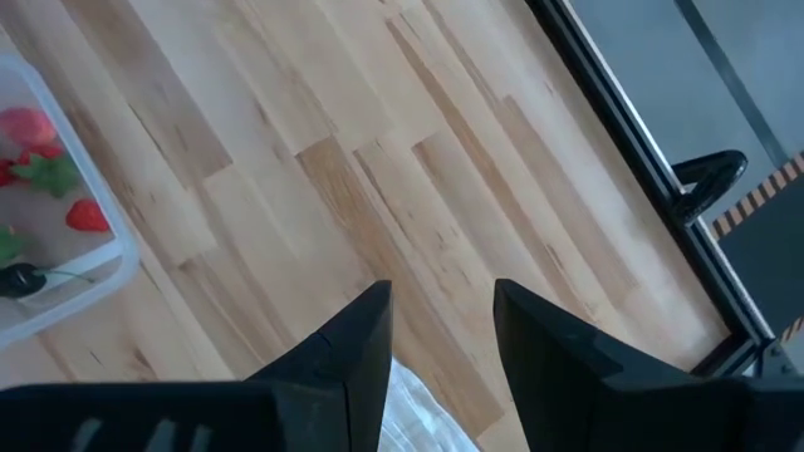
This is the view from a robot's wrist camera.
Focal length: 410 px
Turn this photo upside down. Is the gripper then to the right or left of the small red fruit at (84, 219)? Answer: left
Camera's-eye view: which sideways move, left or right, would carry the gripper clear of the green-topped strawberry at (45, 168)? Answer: right
